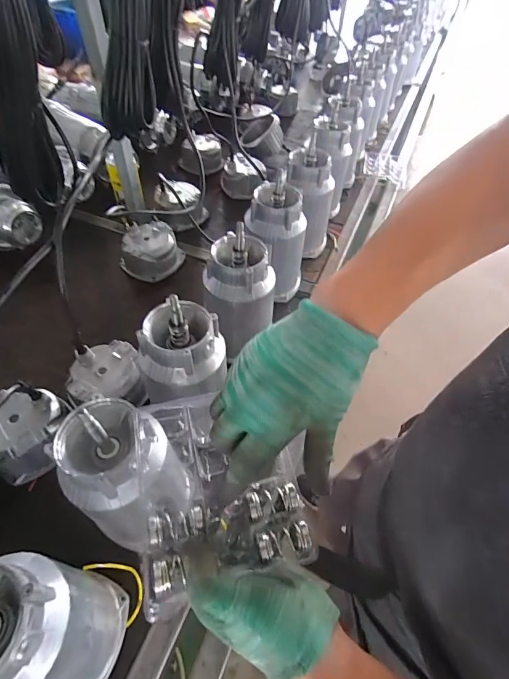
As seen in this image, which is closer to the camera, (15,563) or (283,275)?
(15,563)

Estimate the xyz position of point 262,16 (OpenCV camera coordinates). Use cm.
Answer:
(1.7, -70.9, 81.4)

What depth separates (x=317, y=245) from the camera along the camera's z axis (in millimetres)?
898

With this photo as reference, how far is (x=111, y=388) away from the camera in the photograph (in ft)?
1.95

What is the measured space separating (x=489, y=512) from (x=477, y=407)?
0.07 metres

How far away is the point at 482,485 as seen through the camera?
0.788 feet

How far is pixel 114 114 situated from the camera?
52.7cm

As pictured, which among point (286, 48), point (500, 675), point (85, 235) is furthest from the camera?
point (286, 48)

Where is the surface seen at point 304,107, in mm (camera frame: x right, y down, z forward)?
(208, -974, 1556)

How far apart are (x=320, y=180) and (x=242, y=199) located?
13.54 inches

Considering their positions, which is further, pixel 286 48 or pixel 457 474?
pixel 286 48

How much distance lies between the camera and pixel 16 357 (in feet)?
2.41

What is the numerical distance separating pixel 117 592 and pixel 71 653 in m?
0.13

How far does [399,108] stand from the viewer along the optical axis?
5.152ft

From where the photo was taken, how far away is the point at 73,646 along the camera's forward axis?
337 mm

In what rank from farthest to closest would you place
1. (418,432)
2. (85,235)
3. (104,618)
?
(85,235) > (104,618) > (418,432)

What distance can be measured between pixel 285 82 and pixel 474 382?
1601 mm

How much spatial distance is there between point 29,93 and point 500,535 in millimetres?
549

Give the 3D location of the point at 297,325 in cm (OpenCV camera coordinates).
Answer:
(3.3, -1.1, 28.5)

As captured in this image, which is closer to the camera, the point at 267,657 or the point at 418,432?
the point at 267,657

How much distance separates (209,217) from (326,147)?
344mm

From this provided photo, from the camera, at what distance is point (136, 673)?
1.430 feet

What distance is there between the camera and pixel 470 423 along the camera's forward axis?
26.1cm
